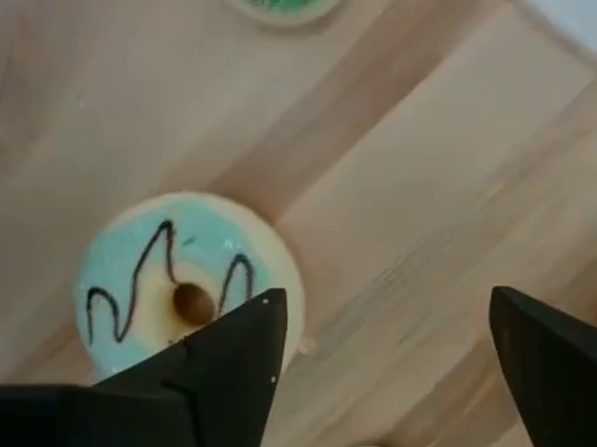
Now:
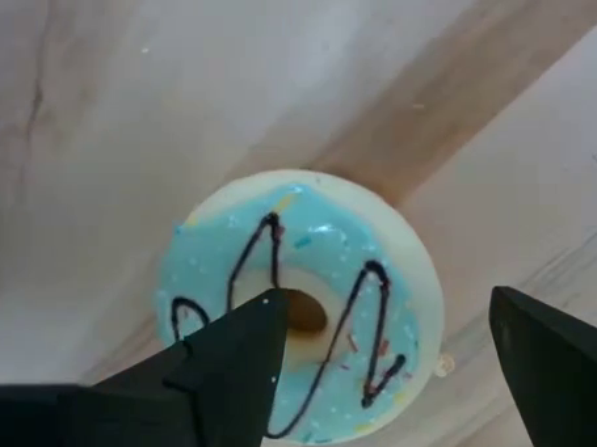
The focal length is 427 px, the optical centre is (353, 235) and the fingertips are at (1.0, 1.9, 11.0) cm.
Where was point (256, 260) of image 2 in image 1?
[155, 256]
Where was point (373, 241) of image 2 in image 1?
[242, 241]
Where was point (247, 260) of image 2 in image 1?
[148, 256]
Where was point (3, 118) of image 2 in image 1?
out of view
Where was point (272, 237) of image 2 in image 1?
[167, 238]
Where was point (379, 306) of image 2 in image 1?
[246, 288]
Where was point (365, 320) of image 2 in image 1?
[236, 300]
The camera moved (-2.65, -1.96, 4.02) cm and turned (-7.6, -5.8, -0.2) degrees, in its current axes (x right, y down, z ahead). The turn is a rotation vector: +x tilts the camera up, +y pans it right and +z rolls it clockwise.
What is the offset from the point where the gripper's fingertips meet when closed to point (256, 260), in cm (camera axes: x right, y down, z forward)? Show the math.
Match in image 1: (155, 256)
Lens distortion: small
With the camera's turn undone = (155, 256) rotated by (7.6, 5.8, 0.2) degrees = (205, 199)
Shift in y = 199 − 260 = -61 px
Pixels from centre = 199 − 235 = -36 px
Depth = (focal length × move down − pixels from centre × move ahead) ÷ shift = (427 × (-1.96) − (-36) × 4.02) ÷ (-61) = (-836.92 − (-144.72)) ÷ (-61) = -692.2 ÷ (-61) = 11.3 cm
Right of the camera = (x − centre x) × depth ÷ focal length = (256 − 353) × 11.3 ÷ 427 = -2.6 cm
Down from the camera = (y − centre y) × depth ÷ focal length = (260 − 235) × 11.3 ÷ 427 = 0.7 cm
Offset = (right, down, depth) − fingertips = (-2.6, 0.7, 11.3) − (1.0, 1.9, 11.0) = (-3.6, -1.2, 0.3) cm
Between the fingers? maybe
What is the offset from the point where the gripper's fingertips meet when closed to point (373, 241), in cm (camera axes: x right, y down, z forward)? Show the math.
Match in image 1: (242, 241)
Lens distortion: small
With the camera's turn undone = (242, 241) rotated by (7.6, 5.8, 0.2) degrees = (287, 184)
Shift in x = 287 − 373 = -86 px
Pixels from centre = 287 − 353 = -66 px
Depth = (focal length × move right − pixels from centre × move ahead) ÷ shift = (427 × (-2.65) − (-66) × 4.02) ÷ (-86) = (-1131.55 − (-265.32)) ÷ (-86) = -866.23 ÷ (-86) = 10.1 cm
Right of the camera = (x − centre x) × depth ÷ focal length = (373 − 353) × 10.1 ÷ 427 = 0.5 cm
Down from the camera = (y − centre y) × depth ÷ focal length = (241 − 235) × 10.1 ÷ 427 = 0.1 cm
Offset = (right, down, depth) − fingertips = (0.5, 0.1, 10.1) − (1.0, 1.9, 11.0) = (-0.5, -1.8, -0.9) cm
Between the fingers? no
